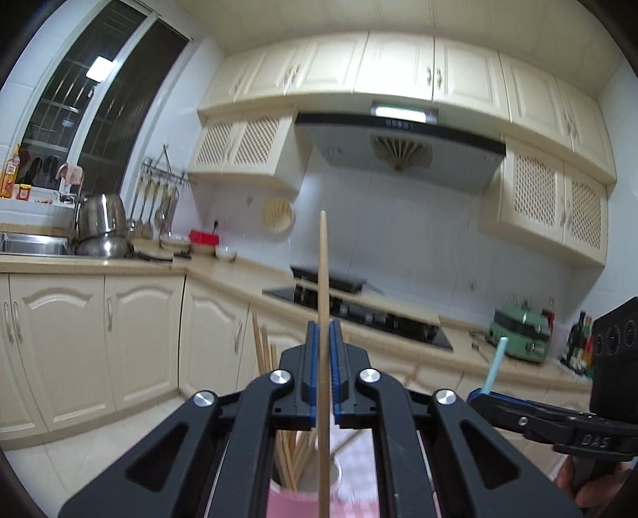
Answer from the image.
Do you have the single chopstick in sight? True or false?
True.
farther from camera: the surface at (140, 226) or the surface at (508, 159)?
The surface at (140, 226).
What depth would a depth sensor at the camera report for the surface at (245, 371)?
93.1 centimeters.
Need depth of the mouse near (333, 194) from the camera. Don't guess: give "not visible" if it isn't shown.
not visible
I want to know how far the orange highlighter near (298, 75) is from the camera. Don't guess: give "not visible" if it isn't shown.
not visible
